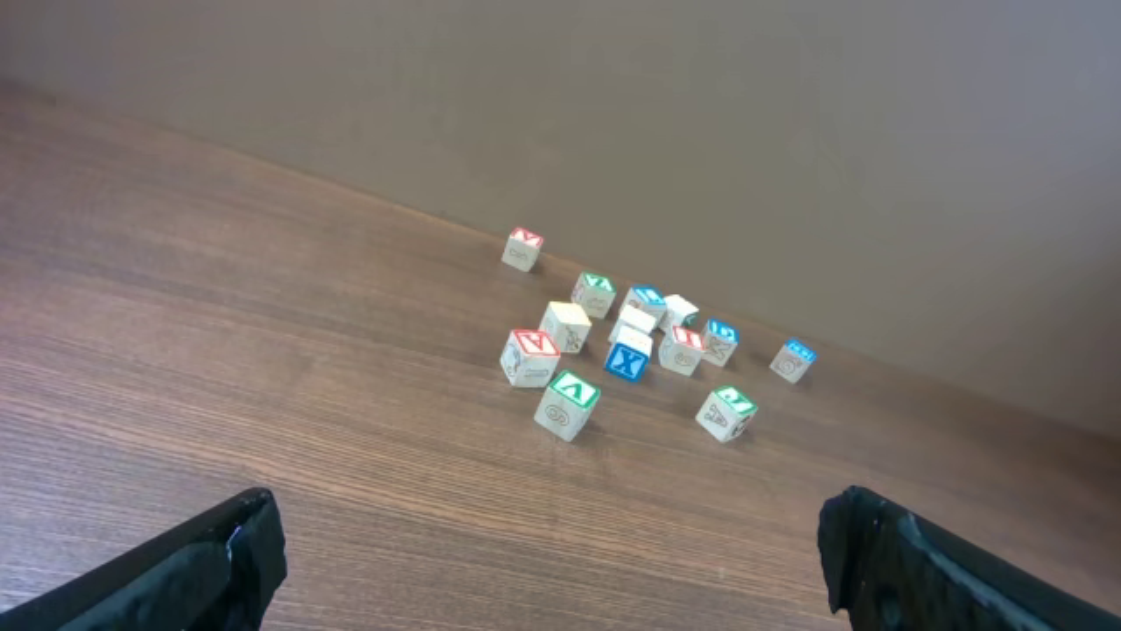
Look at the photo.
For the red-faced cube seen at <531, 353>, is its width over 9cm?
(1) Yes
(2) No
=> 2
